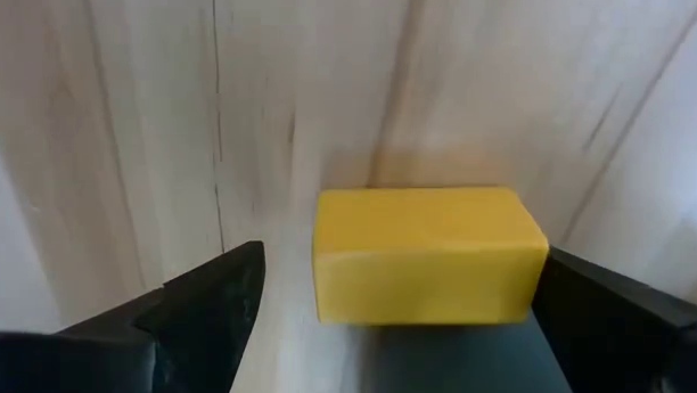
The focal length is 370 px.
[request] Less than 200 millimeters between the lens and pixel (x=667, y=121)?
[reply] yes
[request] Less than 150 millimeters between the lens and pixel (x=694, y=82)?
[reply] yes
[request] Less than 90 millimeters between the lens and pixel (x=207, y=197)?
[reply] no
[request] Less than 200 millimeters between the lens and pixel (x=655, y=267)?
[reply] yes
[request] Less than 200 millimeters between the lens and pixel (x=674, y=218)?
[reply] yes
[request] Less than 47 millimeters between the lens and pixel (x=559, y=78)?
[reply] no
